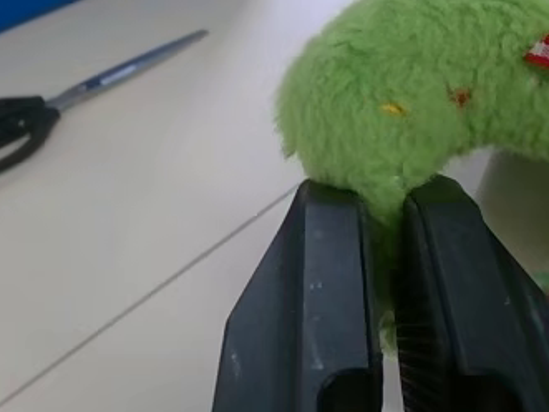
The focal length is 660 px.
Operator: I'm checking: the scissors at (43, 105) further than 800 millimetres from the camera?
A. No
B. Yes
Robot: A
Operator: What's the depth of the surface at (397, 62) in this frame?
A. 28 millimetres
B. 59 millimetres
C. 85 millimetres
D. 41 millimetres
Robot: C
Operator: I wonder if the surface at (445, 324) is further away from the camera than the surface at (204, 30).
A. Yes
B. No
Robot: B
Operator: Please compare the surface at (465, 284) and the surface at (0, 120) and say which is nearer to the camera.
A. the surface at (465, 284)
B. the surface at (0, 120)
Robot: A
